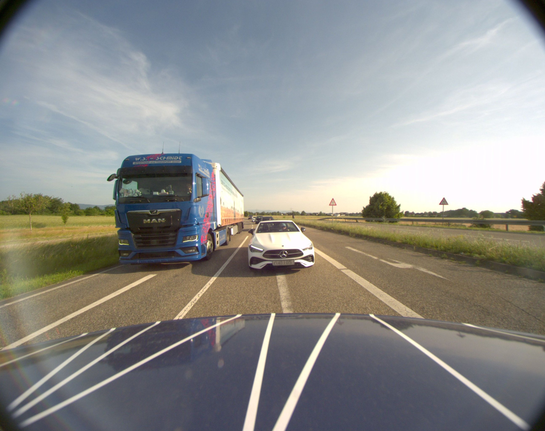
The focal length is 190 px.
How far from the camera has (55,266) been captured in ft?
23.4

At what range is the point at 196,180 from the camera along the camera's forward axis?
5.97 metres

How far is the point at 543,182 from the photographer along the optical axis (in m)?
18.2

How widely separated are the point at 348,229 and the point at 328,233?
8.38 ft

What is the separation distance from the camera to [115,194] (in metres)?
5.66

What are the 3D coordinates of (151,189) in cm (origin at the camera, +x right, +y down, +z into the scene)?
(-478, -110, 749)

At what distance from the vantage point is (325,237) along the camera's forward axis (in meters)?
13.7

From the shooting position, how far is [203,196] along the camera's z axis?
6019 mm

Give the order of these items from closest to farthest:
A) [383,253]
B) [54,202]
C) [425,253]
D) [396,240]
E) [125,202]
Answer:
[125,202] → [425,253] → [383,253] → [396,240] → [54,202]

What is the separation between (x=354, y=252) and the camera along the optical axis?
810 cm

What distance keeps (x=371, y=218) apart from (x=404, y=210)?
17.8 feet

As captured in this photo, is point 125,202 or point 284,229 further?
point 284,229

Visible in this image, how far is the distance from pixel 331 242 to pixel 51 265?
12042mm

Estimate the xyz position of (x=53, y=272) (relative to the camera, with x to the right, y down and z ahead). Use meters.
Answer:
(-7.77, 1.94, 6.77)

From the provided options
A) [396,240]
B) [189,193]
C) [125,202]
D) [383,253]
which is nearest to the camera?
[125,202]

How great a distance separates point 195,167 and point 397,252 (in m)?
8.31

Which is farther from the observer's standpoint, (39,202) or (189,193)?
(39,202)

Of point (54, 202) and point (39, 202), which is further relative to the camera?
point (54, 202)

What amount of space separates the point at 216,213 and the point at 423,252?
328 inches

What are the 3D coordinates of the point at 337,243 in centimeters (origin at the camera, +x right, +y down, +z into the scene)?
(350, 143, 1056)

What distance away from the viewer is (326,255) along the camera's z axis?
773 centimetres

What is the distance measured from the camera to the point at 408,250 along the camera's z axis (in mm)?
7750

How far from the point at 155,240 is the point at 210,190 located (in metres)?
2.97
